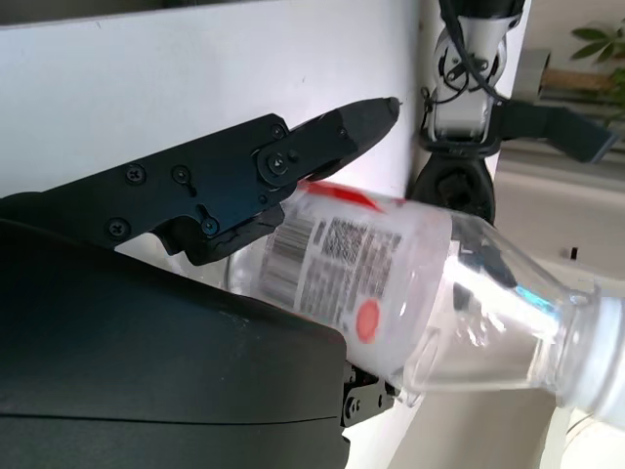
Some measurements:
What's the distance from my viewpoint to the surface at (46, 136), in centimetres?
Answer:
12.8 cm
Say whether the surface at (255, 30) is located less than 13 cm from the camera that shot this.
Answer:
no
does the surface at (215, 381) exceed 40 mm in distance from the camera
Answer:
yes
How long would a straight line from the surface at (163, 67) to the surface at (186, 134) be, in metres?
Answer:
0.028 m
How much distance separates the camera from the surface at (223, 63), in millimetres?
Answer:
178 mm
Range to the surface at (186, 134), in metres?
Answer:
0.172 m
